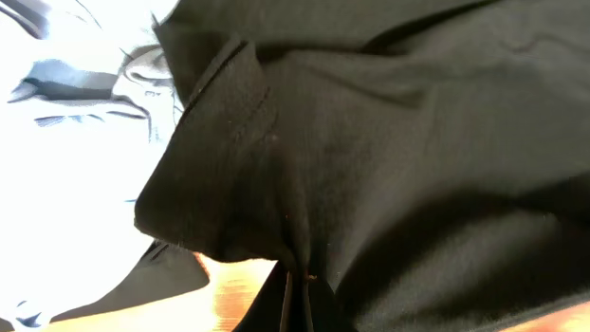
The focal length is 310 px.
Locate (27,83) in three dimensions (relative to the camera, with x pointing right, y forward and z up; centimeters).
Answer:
(-15.3, 17.5, 4.7)

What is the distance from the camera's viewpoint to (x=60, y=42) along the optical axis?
0.174 metres

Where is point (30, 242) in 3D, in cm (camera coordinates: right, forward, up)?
(-20.1, 23.4, -5.8)

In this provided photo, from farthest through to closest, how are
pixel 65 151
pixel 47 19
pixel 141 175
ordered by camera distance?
1. pixel 141 175
2. pixel 65 151
3. pixel 47 19

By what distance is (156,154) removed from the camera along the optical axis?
0.219m

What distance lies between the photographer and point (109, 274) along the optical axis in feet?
0.903

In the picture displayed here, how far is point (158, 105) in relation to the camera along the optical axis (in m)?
0.198

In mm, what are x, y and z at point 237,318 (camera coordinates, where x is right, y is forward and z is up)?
(-69, 368, -182)

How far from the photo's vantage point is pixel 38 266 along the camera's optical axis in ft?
0.820

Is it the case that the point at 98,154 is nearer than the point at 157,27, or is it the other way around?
the point at 157,27

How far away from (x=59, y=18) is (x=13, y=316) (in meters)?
0.275

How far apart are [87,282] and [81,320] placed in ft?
0.269

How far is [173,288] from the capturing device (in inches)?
12.31

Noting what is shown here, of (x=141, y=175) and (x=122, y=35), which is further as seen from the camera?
(x=141, y=175)

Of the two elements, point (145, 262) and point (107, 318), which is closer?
point (145, 262)

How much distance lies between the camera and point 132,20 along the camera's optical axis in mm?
172

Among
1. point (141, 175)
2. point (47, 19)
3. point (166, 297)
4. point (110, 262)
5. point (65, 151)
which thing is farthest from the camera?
point (166, 297)

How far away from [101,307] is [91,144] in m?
0.202

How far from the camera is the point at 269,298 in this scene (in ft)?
0.224

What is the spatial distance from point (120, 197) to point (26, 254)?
0.091 metres

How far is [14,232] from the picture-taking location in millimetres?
225

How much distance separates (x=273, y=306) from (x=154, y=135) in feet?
0.587

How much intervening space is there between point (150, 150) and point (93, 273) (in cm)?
14.1
